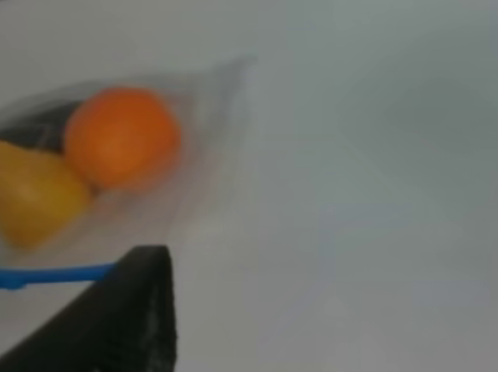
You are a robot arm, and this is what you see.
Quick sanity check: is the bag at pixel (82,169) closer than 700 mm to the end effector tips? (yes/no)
Yes.
